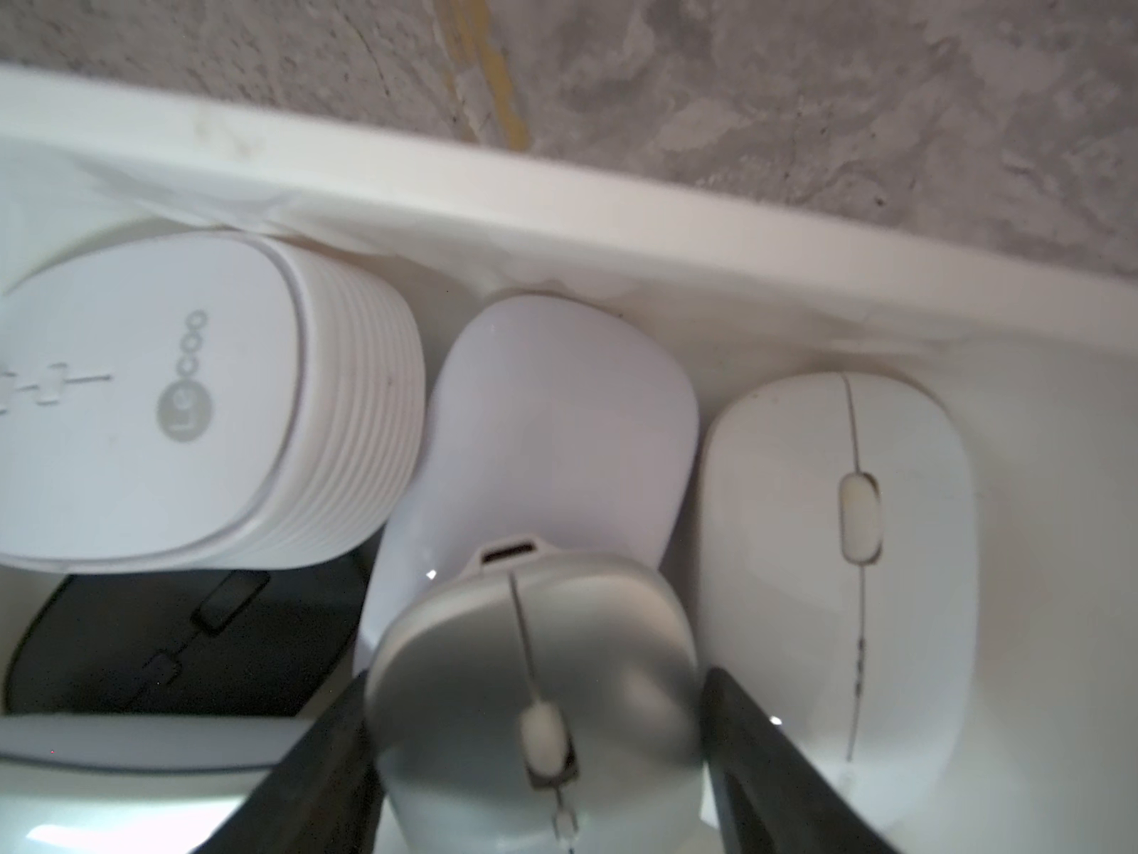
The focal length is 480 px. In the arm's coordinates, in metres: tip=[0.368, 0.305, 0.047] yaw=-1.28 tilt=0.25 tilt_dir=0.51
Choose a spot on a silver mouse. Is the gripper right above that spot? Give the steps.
Silver mouse: at (452, 652)
Where the gripper would land: (551, 693)
Offset right in the image ≈ -0.014 m
Offset up in the image ≈ 0.024 m
Image right, in the arm's axes = (cos(yaw), sin(yaw)) = (cos(-1.28), sin(-1.28)) = (0.287, -0.958)
Image up, in the arm's axes = (-sin(yaw), cos(yaw)) = (0.958, 0.287)
Move = offset right × image right + offset up × image up = -0.014 × (0.287, -0.958) + 0.024 × (0.958, 0.287) = (0.019, 0.020) m
New position = tip + move = (0.368, 0.305) + (0.019, 0.020) = (0.387, 0.325) m
Distance to move = √(0.019² + 0.020²) = 0.028 m
Lined up (within 0.02 m)? 0.028 ≥ 0.02, so no
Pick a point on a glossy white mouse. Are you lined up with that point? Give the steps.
Glossy white mouse: at (556, 413)
Where the gripper would land: (551, 693)
Offset right in the image ≈ 0.000 m
Offset up in the image ≈ 0.051 m
Image right, in the arm's axes = (cos(yaw), sin(yaw)) = (cos(-1.28), sin(-1.28)) = (0.287, -0.958)
Image up, in the arm's axes = (-sin(yaw), cos(yaw)) = (0.958, 0.287)
Move = offset right × image right + offset up × image up = 0.000 × (0.287, -0.958) + 0.051 × (0.958, 0.287) = (0.049, 0.015) m
New position = tip + move = (0.368, 0.305) + (0.049, 0.015) = (0.417, 0.320) m
Distance to move = √(0.049² + 0.015²) = 0.051 m
Lined up (within 0.02 m)? 0.051 ≥ 0.02, so no
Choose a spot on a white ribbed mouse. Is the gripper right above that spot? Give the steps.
White ribbed mouse: at (137, 413)
Where the gripper would land: (551, 693)
Offset right in the image ≈ -0.066 m
Offset up in the image ≈ 0.054 m
Image right, in the arm's axes = (cos(yaw), sin(yaw)) = (cos(-1.28), sin(-1.28)) = (0.287, -0.958)
Image up, in the arm's axes = (-sin(yaw), cos(yaw)) = (0.958, 0.287)
Move = offset right × image right + offset up × image up = -0.066 × (0.287, -0.958) + 0.054 × (0.958, 0.287) = (0.033, 0.079) m
New position = tip + move = (0.368, 0.305) + (0.033, 0.079) = (0.401, 0.384) m
Distance to move = √(0.033² + 0.079²) = 0.086 m
Lined up (within 0.02 m)? 0.086 ≥ 0.02, so no
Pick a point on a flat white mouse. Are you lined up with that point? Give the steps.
Flat white mouse: at (839, 517)
Where the gripper would land: (551, 693)
Offset right in the image ≈ 0.055 m
Offset up in the image ≈ 0.034 m
Image right, in the arm's axes = (cos(yaw), sin(yaw)) = (cos(-1.28), sin(-1.28)) = (0.287, -0.958)
Image up, in the arm's axes = (-sin(yaw), cos(yaw)) = (0.958, 0.287)
Move = offset right × image right + offset up × image up = 0.055 × (0.287, -0.958) + 0.034 × (0.958, 0.287) = (0.048, -0.043) m
New position = tip + move = (0.368, 0.305) + (0.048, -0.043) = (0.416, 0.262) m
Distance to move = √(0.048² + (-0.043)²) = 0.064 m
Lined up (within 0.02 m)? 0.064 ≥ 0.02, so no
